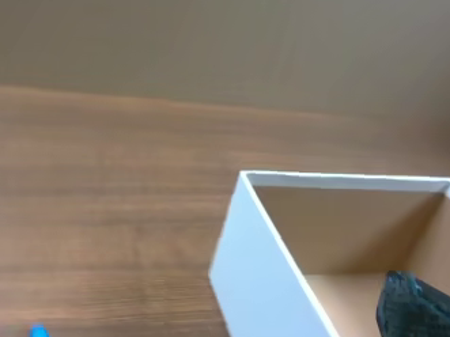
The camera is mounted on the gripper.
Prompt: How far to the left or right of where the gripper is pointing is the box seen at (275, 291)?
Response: 59mm to the right.

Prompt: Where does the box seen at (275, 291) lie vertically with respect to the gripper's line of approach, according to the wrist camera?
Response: 113mm down.

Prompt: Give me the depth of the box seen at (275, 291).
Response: 244mm.

